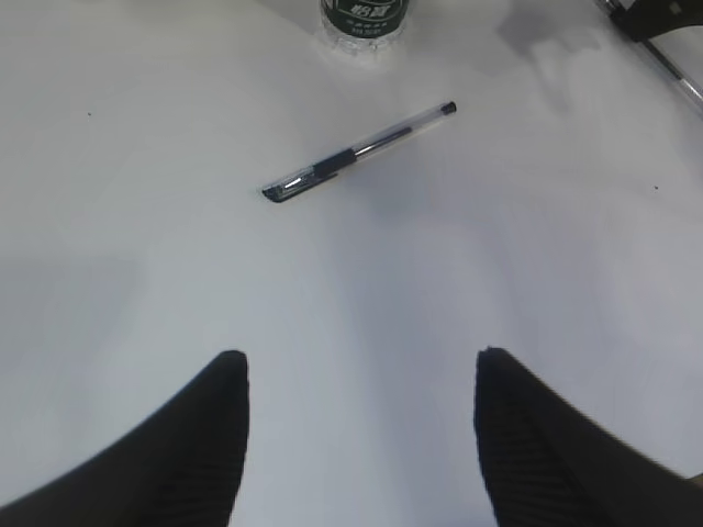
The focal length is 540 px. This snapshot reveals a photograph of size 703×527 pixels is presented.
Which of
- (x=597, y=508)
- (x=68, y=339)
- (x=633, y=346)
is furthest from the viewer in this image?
(x=633, y=346)

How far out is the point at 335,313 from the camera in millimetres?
357

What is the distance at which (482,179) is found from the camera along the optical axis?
386 millimetres

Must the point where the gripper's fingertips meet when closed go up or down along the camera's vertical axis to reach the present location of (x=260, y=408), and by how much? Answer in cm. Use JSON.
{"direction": "down", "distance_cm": 7.1}

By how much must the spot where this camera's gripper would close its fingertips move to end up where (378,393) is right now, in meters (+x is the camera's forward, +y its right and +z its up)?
(0.230, 0.015, -0.064)

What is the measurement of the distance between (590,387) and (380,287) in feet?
0.511

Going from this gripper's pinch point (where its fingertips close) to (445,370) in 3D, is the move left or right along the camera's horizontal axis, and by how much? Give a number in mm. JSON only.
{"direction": "right", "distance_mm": 59}

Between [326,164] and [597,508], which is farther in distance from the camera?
[326,164]

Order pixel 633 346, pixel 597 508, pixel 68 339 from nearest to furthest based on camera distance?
pixel 597 508, pixel 68 339, pixel 633 346

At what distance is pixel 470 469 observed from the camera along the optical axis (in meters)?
0.348

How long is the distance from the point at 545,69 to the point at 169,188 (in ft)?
0.938

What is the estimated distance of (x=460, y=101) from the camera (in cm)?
39.6

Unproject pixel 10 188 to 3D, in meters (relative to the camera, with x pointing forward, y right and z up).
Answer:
(0.353, -0.221, 0.037)

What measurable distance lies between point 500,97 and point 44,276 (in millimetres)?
334

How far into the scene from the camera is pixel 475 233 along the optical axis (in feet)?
1.239

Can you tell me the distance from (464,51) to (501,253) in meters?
0.154

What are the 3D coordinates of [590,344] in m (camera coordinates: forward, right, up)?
(0.371, 0.162, -0.067)

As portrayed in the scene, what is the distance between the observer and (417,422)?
0.350 m

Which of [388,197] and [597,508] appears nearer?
[597,508]

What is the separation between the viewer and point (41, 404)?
33.1cm

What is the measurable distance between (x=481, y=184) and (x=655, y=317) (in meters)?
0.151

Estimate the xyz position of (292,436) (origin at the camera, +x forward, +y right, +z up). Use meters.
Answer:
(0.341, -0.037, -0.120)

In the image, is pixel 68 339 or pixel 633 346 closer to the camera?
pixel 68 339

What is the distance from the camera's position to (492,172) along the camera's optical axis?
1.271 ft

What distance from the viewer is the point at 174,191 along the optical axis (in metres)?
0.363

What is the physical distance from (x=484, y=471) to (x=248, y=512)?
263 millimetres

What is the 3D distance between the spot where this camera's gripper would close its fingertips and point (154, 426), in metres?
0.048
